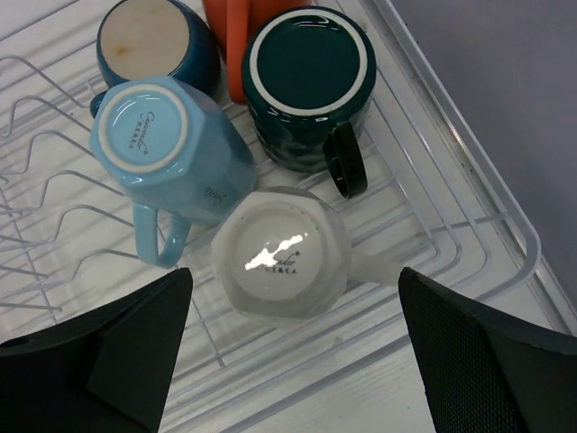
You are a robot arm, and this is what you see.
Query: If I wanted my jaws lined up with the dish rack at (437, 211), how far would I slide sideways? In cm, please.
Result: Right by 12.2 centimetres
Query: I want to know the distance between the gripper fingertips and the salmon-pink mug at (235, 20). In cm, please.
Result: 15.8 centimetres
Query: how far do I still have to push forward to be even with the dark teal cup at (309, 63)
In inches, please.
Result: 4.8 inches
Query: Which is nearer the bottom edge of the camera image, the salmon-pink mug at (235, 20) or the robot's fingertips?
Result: The robot's fingertips
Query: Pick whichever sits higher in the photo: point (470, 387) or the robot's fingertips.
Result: The robot's fingertips
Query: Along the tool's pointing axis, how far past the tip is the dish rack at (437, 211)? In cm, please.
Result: 11.8 centimetres
